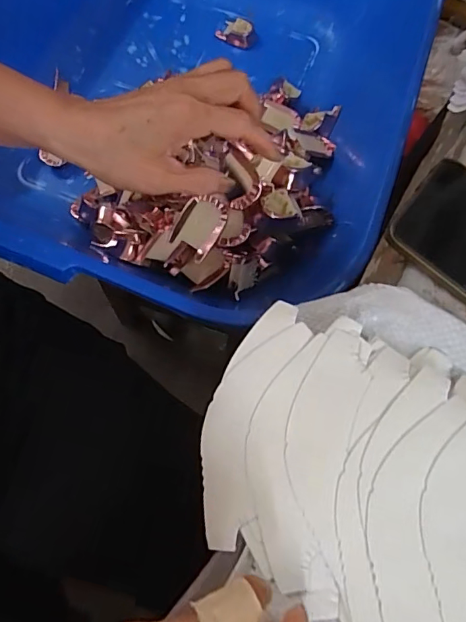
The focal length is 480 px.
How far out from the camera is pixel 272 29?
0.661 meters

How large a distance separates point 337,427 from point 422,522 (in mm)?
53

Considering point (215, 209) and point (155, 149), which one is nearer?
point (155, 149)

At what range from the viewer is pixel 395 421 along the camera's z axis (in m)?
0.261

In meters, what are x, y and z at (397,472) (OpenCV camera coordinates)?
(0.078, 0.074, 0.255)

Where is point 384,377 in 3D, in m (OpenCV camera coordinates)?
(0.079, 0.031, 0.269)

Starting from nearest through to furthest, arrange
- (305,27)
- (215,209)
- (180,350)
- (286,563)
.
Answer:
(286,563)
(215,209)
(305,27)
(180,350)

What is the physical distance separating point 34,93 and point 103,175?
0.068 m

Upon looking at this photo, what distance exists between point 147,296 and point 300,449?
0.170m

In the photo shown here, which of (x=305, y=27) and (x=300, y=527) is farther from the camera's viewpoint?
(x=305, y=27)

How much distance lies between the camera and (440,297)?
299 millimetres

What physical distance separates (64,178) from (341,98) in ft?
1.198

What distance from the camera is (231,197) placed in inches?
14.84

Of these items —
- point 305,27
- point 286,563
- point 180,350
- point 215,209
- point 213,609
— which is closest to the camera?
point 213,609

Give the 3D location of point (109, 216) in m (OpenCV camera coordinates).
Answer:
(-0.129, -0.100, 0.476)

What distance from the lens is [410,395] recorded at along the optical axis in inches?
10.47

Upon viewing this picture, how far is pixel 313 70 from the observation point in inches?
25.42

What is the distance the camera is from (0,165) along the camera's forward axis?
555 mm

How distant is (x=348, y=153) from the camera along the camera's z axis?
550 mm

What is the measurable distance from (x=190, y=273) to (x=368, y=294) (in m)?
0.184

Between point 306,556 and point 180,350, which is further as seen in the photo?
point 180,350

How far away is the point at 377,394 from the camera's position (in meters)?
0.266

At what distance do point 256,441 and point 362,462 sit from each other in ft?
0.173
